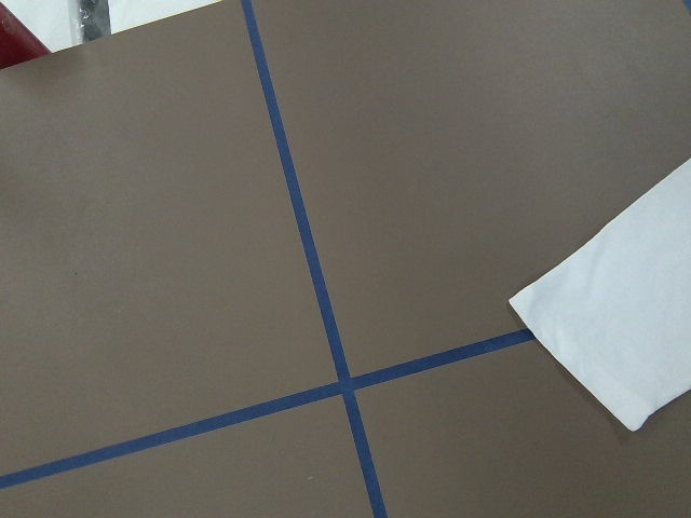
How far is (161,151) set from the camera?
472 mm

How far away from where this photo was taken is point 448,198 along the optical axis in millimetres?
436

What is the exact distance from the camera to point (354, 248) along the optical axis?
1.419ft

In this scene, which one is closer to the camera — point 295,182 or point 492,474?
point 492,474

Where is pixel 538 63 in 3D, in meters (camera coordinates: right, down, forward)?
(0.176, -0.182, 0.460)

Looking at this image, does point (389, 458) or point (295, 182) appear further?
point (295, 182)

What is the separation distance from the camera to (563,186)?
0.430 m

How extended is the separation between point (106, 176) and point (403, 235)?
28.3 cm

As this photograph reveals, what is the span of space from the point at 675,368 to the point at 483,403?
0.149m

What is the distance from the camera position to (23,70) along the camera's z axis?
1.673 feet

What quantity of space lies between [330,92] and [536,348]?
29.1 cm

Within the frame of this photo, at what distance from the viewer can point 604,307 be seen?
401 mm

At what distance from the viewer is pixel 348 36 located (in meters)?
0.485

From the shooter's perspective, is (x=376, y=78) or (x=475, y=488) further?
(x=376, y=78)

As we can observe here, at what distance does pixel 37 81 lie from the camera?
0.505 m

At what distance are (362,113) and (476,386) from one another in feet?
0.853

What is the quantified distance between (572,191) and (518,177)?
46 millimetres

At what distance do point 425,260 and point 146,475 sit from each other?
0.940 feet

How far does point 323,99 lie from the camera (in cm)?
47.0

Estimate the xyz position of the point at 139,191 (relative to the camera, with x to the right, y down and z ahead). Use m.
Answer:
(-0.190, -0.065, 0.464)

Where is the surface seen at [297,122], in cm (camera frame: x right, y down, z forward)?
(-4.5, -13.0, 46.7)
